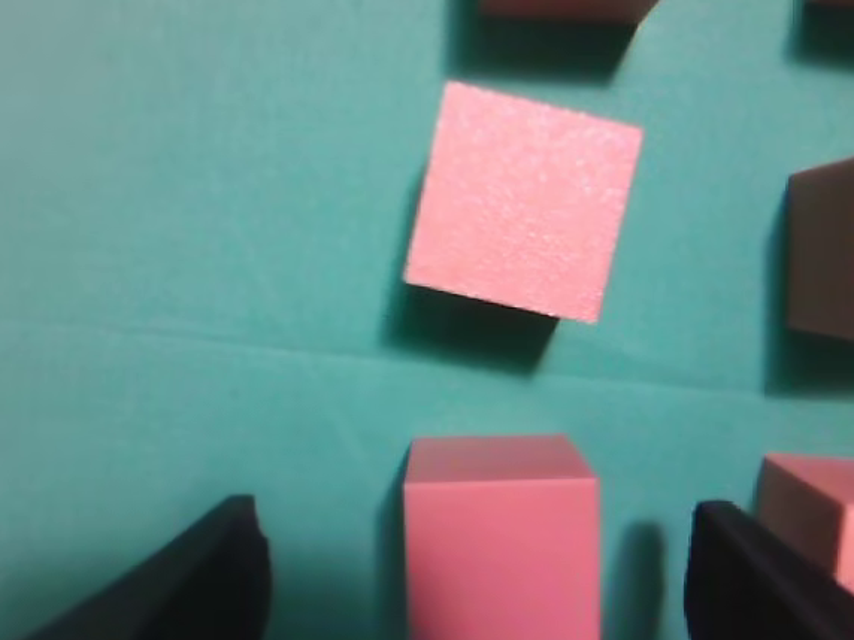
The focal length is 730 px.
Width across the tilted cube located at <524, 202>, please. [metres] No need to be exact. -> ~0.03 m
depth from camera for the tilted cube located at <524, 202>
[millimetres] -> ~111 mm
